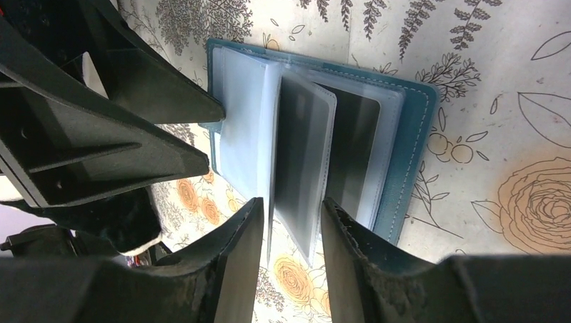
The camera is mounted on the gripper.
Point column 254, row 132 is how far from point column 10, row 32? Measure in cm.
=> 11.1
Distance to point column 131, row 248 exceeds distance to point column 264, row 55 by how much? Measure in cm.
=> 20.8
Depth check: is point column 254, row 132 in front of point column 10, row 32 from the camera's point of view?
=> no
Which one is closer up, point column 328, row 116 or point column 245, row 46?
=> point column 328, row 116
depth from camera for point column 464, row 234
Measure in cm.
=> 13.2
